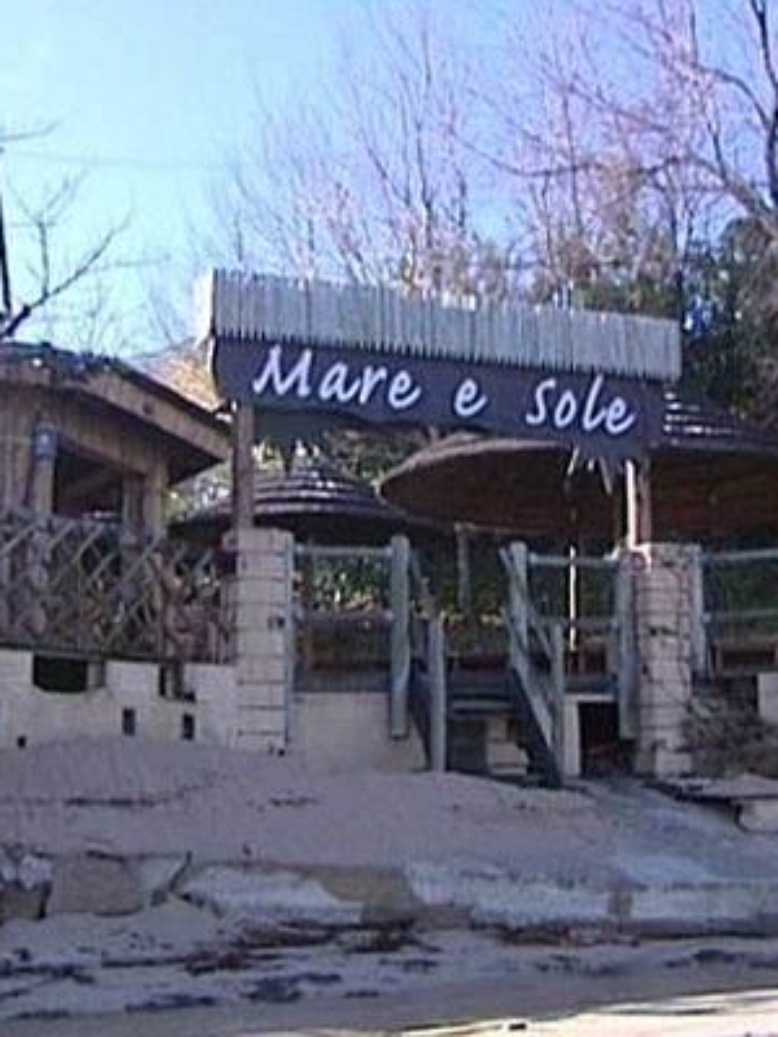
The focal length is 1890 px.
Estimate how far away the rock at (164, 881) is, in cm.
1089.8
